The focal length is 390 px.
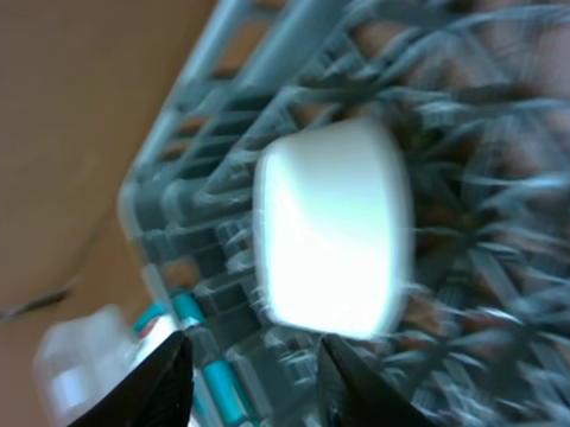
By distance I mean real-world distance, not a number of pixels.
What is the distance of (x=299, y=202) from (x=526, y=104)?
12.2 cm

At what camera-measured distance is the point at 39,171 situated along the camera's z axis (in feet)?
1.411

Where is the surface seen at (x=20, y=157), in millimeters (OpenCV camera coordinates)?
(-285, -61, 391)

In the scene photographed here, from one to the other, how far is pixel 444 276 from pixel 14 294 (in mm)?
828

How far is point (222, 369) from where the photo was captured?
1.066 feet

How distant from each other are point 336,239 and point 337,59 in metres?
0.141

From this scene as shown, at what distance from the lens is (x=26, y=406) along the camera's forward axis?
2.808 ft

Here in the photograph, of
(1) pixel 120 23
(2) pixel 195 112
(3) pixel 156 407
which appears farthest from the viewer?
(1) pixel 120 23

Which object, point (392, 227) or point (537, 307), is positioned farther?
point (537, 307)

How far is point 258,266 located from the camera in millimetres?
355

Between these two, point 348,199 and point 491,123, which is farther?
point 491,123

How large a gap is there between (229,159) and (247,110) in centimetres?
6.6

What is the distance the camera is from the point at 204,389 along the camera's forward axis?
0.314 m

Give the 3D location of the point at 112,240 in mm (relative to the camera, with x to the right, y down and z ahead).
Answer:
(-285, 44, 614)

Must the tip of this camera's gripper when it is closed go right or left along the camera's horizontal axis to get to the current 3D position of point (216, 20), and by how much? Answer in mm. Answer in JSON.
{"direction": "left", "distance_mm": 28}

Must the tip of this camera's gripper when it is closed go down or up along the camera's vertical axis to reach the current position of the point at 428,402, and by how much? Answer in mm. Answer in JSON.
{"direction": "down", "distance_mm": 90}

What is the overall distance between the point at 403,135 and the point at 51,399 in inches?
38.65

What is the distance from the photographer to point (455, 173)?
0.228 metres

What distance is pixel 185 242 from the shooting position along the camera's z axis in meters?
0.360

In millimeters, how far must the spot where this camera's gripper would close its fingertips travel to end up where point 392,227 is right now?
89

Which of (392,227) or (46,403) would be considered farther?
(46,403)

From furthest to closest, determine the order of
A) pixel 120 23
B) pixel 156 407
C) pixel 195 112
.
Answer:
pixel 120 23, pixel 195 112, pixel 156 407

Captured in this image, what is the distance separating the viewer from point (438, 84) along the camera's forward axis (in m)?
0.223

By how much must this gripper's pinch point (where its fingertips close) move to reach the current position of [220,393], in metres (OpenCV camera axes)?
(-0.046, 0.115, 0.222)

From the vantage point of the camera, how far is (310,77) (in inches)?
11.04

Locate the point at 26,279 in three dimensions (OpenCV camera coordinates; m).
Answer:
(-0.499, 0.128, 0.702)

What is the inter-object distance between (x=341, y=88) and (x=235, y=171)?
0.138 meters
